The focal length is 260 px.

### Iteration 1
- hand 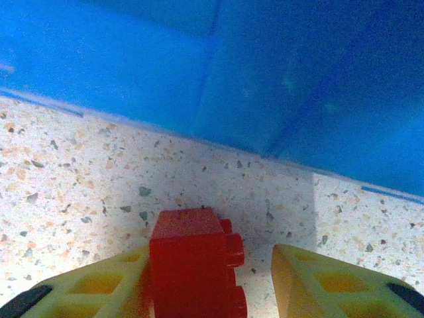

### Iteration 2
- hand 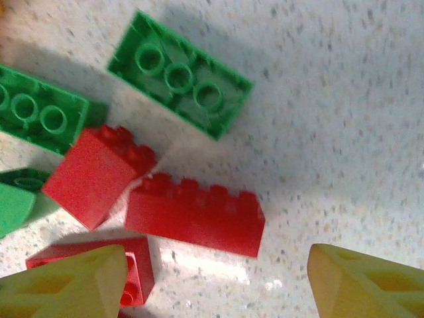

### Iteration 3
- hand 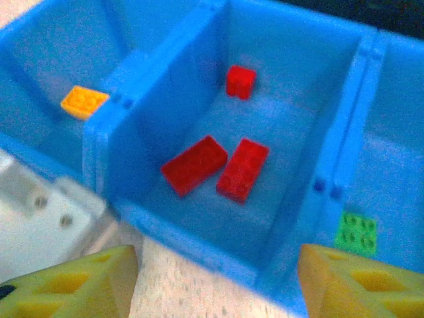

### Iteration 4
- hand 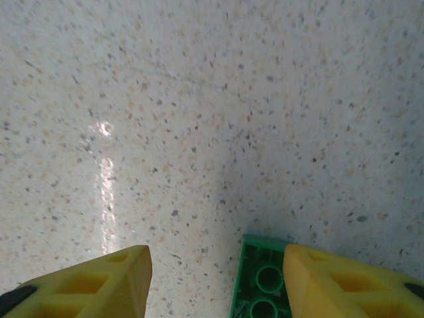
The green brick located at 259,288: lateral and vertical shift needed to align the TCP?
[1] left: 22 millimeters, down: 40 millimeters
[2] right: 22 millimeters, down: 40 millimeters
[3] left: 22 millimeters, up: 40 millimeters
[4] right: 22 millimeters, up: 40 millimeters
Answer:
2
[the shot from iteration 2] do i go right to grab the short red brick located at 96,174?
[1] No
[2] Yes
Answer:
1
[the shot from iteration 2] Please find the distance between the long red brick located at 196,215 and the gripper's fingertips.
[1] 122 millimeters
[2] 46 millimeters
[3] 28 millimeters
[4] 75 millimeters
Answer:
3
